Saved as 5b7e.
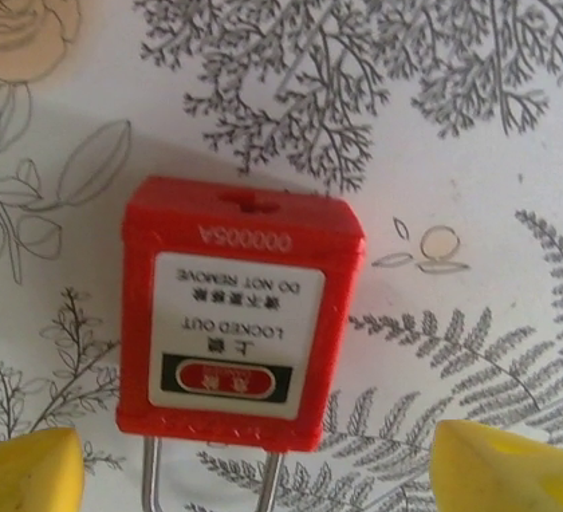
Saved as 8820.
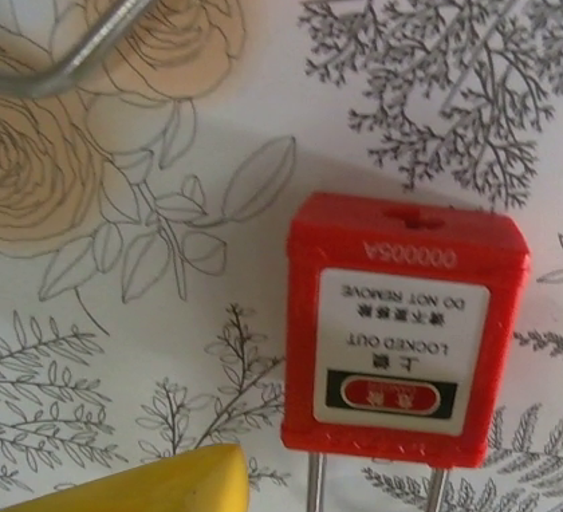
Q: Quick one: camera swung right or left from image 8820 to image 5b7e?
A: Right.
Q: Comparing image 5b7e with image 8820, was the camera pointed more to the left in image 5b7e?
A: No.
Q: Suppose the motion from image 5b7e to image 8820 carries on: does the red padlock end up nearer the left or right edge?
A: Right.
